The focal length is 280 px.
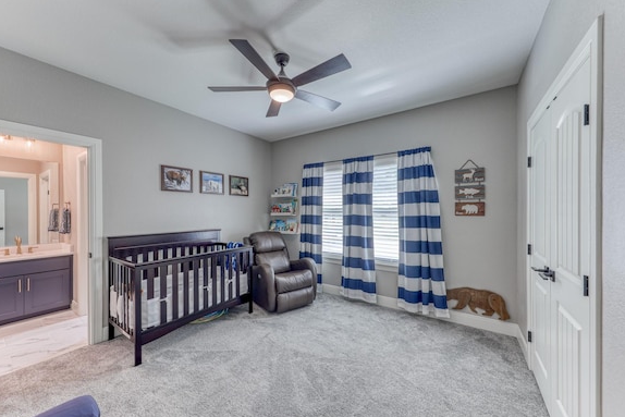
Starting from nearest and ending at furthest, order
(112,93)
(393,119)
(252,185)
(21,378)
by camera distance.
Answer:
(21,378) → (112,93) → (393,119) → (252,185)

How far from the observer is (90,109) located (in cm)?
269

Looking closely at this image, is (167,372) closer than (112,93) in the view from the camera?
Yes

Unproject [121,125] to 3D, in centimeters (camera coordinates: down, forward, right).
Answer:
(-90, 293, -208)

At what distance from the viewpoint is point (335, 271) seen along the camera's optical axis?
14.2 ft

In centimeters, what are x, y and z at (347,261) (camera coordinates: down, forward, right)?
(78, 404, 50)

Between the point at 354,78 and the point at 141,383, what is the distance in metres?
3.20

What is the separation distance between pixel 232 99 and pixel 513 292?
3.70 m

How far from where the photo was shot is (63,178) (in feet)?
12.6

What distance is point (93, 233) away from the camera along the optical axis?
8.84 feet

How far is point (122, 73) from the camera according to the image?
2.59 metres

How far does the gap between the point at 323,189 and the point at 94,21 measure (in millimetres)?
3235

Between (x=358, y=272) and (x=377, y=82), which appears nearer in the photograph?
(x=377, y=82)

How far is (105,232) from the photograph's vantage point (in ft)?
9.12

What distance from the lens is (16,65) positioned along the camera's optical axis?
7.33ft

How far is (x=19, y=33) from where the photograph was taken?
1.98 meters

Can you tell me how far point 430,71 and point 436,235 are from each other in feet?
5.84

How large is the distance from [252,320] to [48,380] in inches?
70.6

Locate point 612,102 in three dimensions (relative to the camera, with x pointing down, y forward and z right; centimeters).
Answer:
(-39, 108, 110)

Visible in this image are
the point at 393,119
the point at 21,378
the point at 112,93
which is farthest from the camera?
the point at 393,119

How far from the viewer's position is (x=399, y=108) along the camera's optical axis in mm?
3558

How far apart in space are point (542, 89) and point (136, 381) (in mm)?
3632
